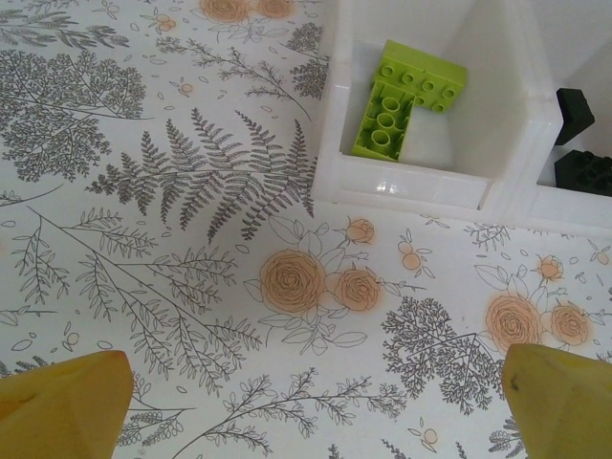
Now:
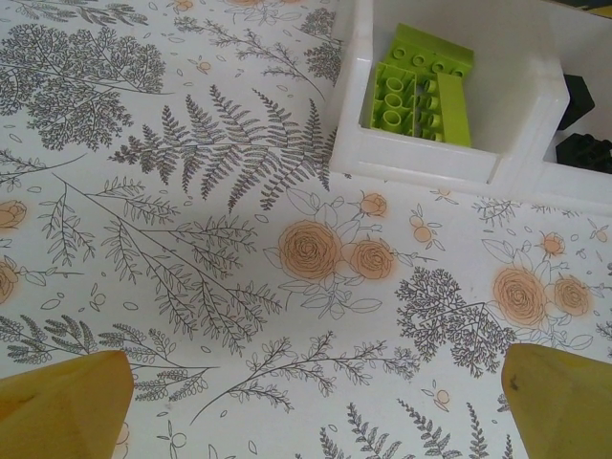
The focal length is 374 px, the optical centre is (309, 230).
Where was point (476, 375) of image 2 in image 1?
[466, 412]
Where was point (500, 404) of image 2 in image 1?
[492, 444]
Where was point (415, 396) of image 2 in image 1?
[401, 436]
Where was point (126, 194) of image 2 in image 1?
[103, 226]
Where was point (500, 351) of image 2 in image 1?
[492, 385]
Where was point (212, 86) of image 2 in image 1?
[194, 109]
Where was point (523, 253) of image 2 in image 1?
[518, 279]
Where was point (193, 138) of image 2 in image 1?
[173, 165]
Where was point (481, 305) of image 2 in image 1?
[472, 336]
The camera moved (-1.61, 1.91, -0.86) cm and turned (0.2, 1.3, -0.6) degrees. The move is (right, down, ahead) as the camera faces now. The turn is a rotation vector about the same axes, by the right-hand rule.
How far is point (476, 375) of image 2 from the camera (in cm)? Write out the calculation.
Same point in image 1: (466, 412)
Lens distortion: small
Corrected for the turn = (466, 412) rotated by (-0.2, -1.3, 0.6) degrees = (454, 414)
Disparity in y = 414 - 375 = 39 px
Pixels from centre = 414 - 230 = 184 px
Depth = (focal length × move down - pixels from centre × move ahead) / disparity = (374 × 1.91 - 184 × (-0.86)) / 39 = (714.34 - (-158.24)) / 39 = 872.58 / 39 = 22.4 cm
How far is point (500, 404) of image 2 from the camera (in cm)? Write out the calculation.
Same point in image 1: (492, 444)
Lens distortion: small
Corrected for the turn = (492, 444) rotated by (-0.2, -1.3, 0.6) degrees = (480, 445)
Disparity in y = 445 - 404 = 41 px
Pixels from centre = 445 - 230 = 215 px
Depth = (focal length × move down - pixels from centre × move ahead) / disparity = (374 × 1.91 - 215 × (-0.86)) / 41 = (714.34 - (-184.9)) / 41 = 899.24 / 41 = 21.9 cm
